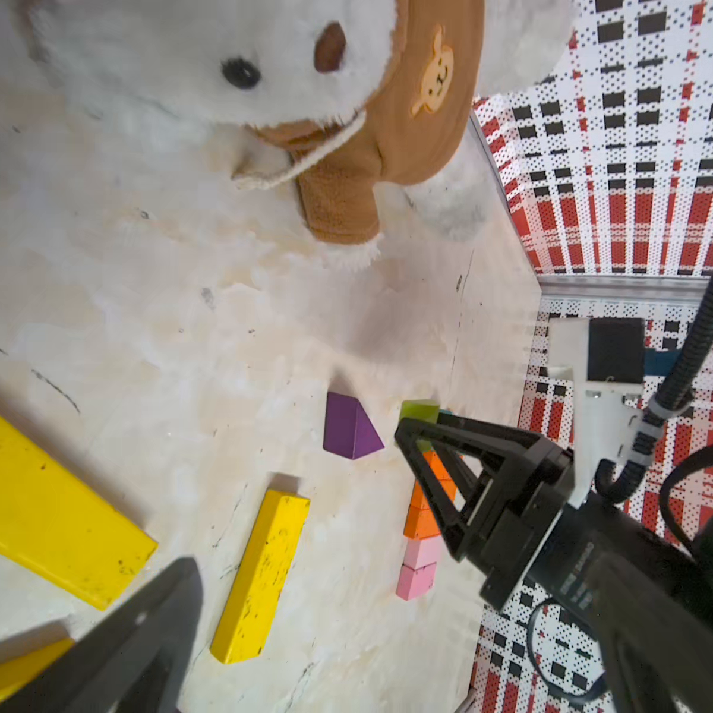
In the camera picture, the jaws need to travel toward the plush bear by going up.
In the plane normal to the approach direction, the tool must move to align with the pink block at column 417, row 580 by 2.5 centimeters to the right and 31.1 centimeters down.
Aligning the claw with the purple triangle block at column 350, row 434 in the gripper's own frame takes 3.0 centimeters to the left and 8.7 centimeters down.
